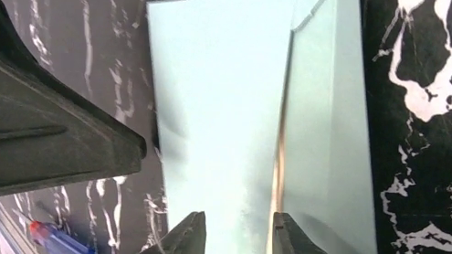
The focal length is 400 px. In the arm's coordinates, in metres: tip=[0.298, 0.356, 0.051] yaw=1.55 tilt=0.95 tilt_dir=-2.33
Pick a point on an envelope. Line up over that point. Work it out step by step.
Envelope: at (221, 97)
Where the gripper would land: (284, 202)
Gap right in the image ≈ -0.038 m
Gap up in the image ≈ 0.041 m
Image right, in the arm's axes = (cos(yaw), sin(yaw)) = (cos(1.55), sin(1.55)) = (0.021, 1.000)
Image up, in the arm's axes = (-sin(yaw), cos(yaw)) = (-1.000, 0.021)
Move = gap right × image right + gap up × image up = -0.038 × (0.021, 1.000) + 0.041 × (-1.000, 0.021) = (-0.042, -0.037) m
New position = tip + move = (0.298, 0.356) + (-0.042, -0.037) = (0.256, 0.319) m
Distance to move = √((-0.042)² + (-0.037)²) = 0.056 m
Already lined up (within 0.02 m)? 0.056 ≥ 0.02, so no
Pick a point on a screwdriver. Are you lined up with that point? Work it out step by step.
Screwdriver: at (63, 244)
Where the gripper would land: (284, 202)
Gap right in the image ≈ -0.256 m
Gap up in the image ≈ -0.107 m
Image right, in the arm's axes = (cos(yaw), sin(yaw)) = (cos(1.55), sin(1.55)) = (0.021, 1.000)
Image up, in the arm's axes = (-sin(yaw), cos(yaw)) = (-1.000, 0.021)
Move = gap right × image right + gap up × image up = -0.256 × (0.021, 1.000) + (-0.107) × (-1.000, 0.021) = (0.102, -0.258) m
New position = tip + move = (0.298, 0.356) + (0.102, -0.258) = (0.400, 0.098) m
Distance to move = √(0.102² + (-0.258)²) = 0.277 m
Lined up (within 0.02 m)? 0.277 ≥ 0.02, so no
